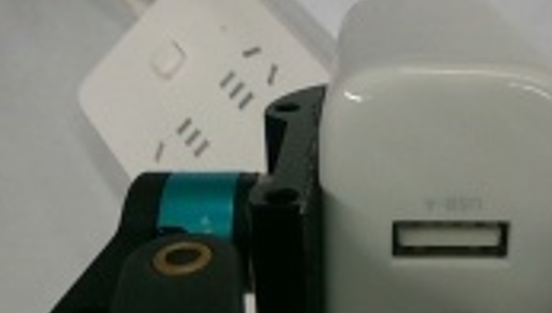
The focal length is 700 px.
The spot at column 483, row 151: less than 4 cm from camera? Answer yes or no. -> No.
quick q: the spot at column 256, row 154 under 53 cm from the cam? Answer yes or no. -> Yes.
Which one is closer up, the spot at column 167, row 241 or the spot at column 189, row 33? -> The spot at column 167, row 241 is closest.
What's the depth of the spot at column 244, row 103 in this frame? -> Its depth is about 26.6 cm.
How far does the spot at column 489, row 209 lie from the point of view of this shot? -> I'd estimate 8.1 cm.
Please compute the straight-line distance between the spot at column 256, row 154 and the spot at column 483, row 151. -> Somewhere around 18.4 cm.
